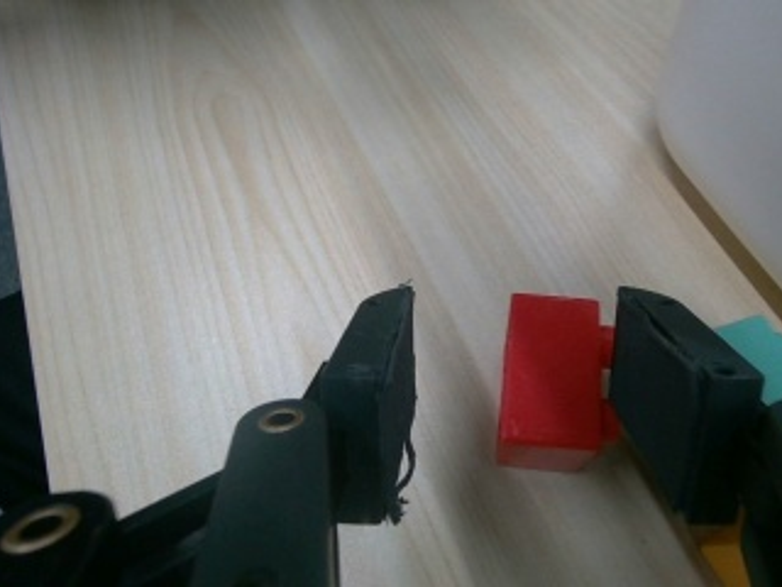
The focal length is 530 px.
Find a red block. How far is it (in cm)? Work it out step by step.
Position in the image: (548, 387)
Opposite edges: (503, 379), (603, 386)
Apparent span = √((603 - 503)² + (386 - 379)²) = 100 px
Real span ≈ 1.8 cm
Distance = focal length × real span / apparent span = 530 × 1.8 / 100 = 9.5 cm
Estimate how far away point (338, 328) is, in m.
0.144
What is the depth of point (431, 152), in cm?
17.1
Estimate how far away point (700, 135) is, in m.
0.137
